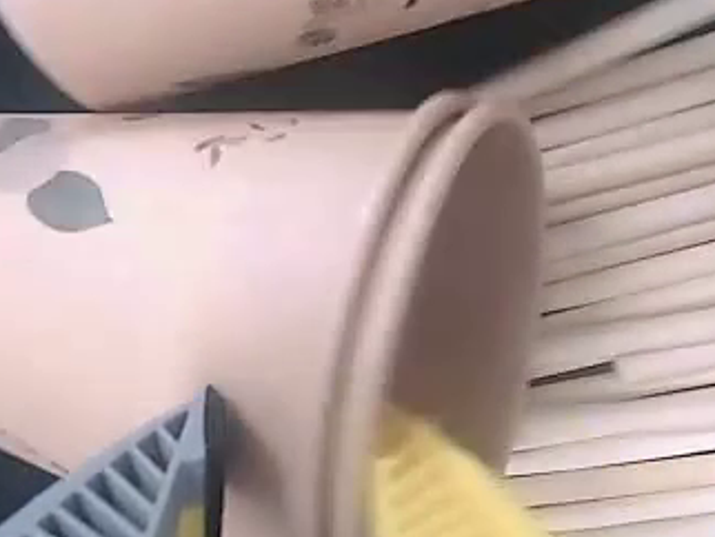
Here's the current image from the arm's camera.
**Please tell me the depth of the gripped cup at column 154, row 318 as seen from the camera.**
From the lens, the gripped cup at column 154, row 318 is about 133 mm away.

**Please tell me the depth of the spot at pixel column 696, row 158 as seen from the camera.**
From the lens, the spot at pixel column 696, row 158 is about 179 mm away.

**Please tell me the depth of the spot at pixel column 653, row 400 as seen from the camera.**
From the lens, the spot at pixel column 653, row 400 is about 186 mm away.

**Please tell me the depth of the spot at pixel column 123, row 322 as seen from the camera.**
From the lens, the spot at pixel column 123, row 322 is about 136 mm away.

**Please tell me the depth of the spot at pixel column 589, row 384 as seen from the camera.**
From the lens, the spot at pixel column 589, row 384 is about 188 mm away.

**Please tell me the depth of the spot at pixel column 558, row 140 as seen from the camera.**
From the lens, the spot at pixel column 558, row 140 is about 184 mm away.

